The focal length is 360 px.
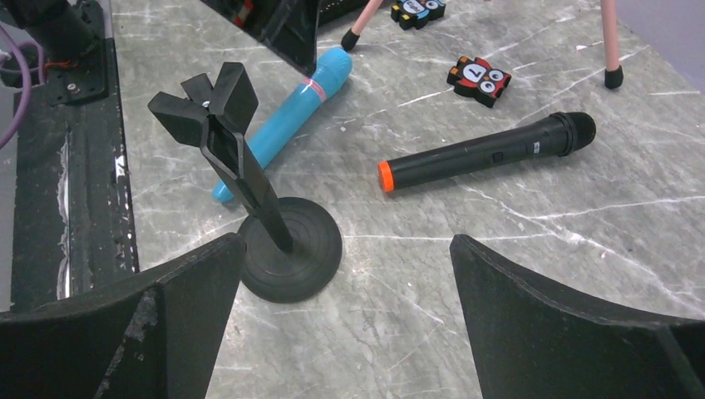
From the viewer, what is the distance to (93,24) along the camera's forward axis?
52.2 cm

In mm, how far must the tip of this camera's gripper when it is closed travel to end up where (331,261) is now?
219

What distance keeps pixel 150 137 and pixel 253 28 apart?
248mm

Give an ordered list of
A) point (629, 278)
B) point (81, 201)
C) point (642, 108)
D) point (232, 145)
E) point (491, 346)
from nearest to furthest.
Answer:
1. point (491, 346)
2. point (232, 145)
3. point (629, 278)
4. point (81, 201)
5. point (642, 108)

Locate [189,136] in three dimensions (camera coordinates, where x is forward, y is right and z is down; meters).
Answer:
(0.181, -0.085, -0.031)

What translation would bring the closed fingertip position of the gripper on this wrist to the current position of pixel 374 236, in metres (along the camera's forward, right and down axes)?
(0.230, 0.022, 0.022)

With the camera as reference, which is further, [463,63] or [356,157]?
[463,63]

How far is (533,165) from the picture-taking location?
0.415 m

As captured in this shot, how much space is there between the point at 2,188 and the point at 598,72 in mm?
747

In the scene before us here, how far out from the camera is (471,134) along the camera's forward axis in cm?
43.7

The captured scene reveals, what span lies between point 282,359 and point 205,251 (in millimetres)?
244

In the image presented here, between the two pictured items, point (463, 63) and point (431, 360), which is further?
point (463, 63)

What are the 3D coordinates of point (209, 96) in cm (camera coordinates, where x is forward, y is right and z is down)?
(17.7, -7.4, -5.0)

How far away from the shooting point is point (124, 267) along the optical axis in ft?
1.202

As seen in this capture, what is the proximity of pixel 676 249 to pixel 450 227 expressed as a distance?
0.761 ft

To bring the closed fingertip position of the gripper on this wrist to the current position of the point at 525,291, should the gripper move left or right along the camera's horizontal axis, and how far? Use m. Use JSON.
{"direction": "right", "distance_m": 0.046}

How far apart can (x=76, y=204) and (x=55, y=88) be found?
0.605ft

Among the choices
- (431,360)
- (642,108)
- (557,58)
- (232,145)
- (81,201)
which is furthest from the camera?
(557,58)

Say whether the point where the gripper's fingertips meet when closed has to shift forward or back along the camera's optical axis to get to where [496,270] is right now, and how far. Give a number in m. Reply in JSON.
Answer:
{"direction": "back", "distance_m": 0.047}

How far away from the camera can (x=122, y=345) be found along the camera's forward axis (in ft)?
0.250

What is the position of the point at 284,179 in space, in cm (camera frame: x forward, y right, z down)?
(41.1, -8.4, -2.0)

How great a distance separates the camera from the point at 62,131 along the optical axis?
1.448 feet

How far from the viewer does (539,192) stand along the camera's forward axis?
400 mm

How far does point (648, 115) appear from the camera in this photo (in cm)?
44.6

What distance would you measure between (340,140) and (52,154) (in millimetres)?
345

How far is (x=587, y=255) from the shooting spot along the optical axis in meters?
0.367

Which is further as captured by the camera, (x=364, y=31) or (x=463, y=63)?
(x=364, y=31)
